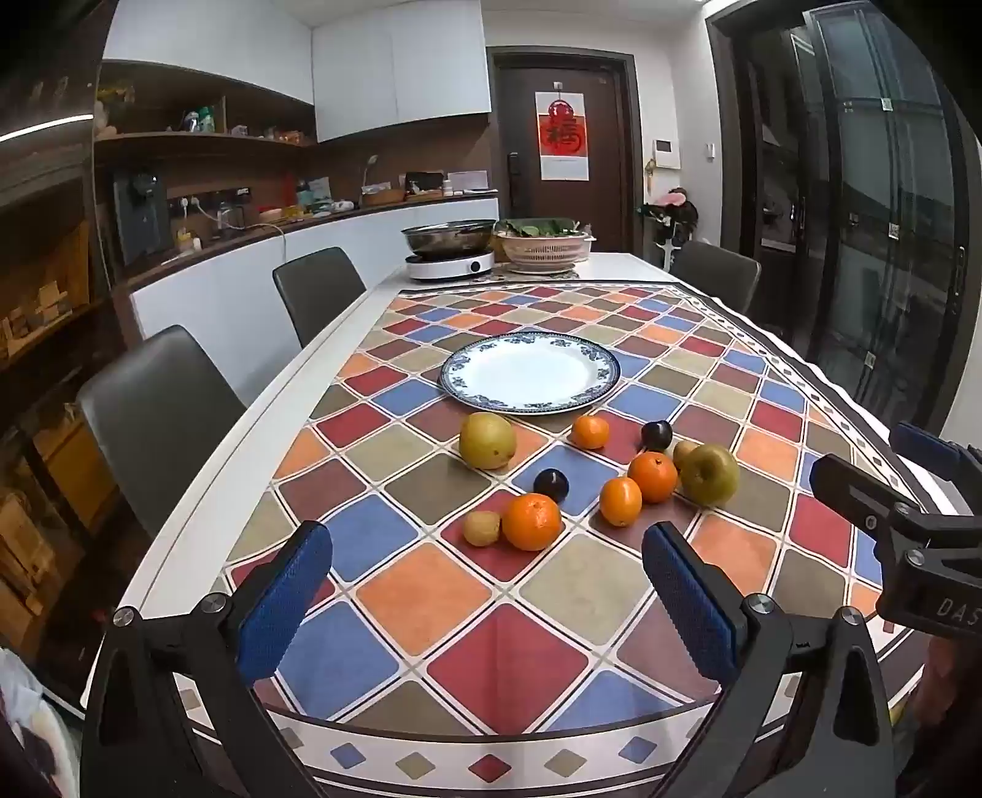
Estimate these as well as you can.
Comparing how far the apple located at (711, 472) and the yellow fruit located at (489, 441) are from the camera, the farther is the yellow fruit.
The actual distance between the small tan fruit located at (482, 525) and the yellow fruit located at (489, 441) is close to 7.5 cm.
The real-world distance between the blue-rimmed white plate located at (537, 372) and the apple located at (711, 472) is approximately 26.2 cm.
The breadth of the yellow fruit located at (489, 441) is about 4.6 cm.
